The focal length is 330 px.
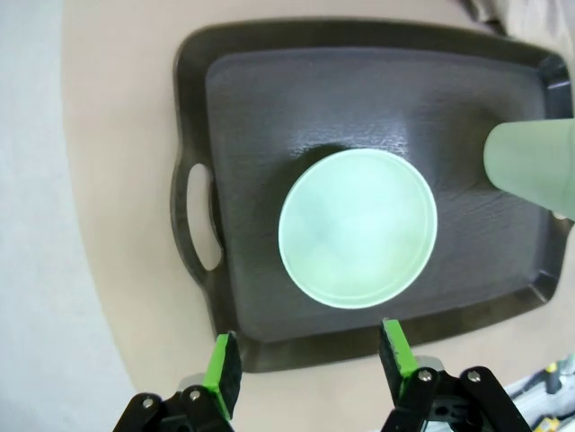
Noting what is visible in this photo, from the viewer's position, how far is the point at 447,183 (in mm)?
290

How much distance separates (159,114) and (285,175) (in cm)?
11.0

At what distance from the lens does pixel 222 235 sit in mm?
263

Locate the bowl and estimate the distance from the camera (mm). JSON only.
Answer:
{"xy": [358, 228], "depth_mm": 259}

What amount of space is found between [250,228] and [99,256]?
0.13 metres

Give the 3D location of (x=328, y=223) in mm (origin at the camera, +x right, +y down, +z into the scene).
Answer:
(36, 1, 256)

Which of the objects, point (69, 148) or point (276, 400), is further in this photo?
point (276, 400)

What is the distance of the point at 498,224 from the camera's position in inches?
12.61

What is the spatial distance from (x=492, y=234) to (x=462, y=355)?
0.18m

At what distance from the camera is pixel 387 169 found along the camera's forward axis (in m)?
0.25

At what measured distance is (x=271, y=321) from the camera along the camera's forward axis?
29.0 centimetres

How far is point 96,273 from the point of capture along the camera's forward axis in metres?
0.25

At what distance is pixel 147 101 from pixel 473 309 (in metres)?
0.40

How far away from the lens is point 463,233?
31.1 cm

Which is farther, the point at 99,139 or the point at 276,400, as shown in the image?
the point at 276,400

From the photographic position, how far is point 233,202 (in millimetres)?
257

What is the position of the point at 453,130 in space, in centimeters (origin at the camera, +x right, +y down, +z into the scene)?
(16.5, -8.9, 27.6)
